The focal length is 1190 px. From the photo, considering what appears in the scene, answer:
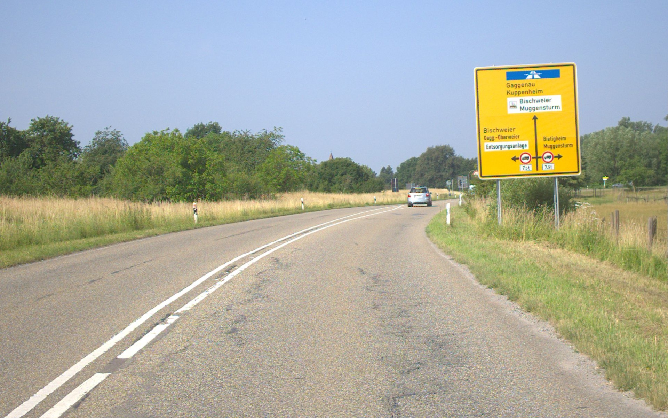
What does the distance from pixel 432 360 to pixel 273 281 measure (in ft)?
28.1

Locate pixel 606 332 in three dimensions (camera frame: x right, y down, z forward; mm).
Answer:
(2573, 1185, 11159)

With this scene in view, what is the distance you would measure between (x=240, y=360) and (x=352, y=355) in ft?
3.29

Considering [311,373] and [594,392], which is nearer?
[594,392]

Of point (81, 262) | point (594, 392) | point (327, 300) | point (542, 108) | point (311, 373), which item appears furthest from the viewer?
point (542, 108)

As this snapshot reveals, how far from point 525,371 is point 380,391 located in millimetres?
1539

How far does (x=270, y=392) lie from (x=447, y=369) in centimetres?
197

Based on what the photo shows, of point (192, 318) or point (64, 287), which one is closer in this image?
point (192, 318)

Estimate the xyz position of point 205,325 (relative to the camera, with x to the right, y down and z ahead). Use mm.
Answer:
(-1362, 1293, 12832)

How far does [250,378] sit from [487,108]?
2798cm

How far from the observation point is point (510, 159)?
36.5m

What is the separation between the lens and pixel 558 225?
35345 millimetres

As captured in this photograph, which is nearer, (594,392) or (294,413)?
(294,413)

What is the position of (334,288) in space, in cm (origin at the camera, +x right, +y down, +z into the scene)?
(4, 120, 1728)

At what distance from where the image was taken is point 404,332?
12.3m

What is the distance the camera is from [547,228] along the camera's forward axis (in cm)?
3439

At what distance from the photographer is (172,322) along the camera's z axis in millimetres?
13064

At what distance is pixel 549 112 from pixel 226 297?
72.7 ft

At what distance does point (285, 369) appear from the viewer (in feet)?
32.2

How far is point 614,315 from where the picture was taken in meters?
13.3

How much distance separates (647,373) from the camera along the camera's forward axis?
29.7ft

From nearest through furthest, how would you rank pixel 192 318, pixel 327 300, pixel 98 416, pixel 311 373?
pixel 98 416 < pixel 311 373 < pixel 192 318 < pixel 327 300

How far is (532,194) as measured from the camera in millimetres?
39226
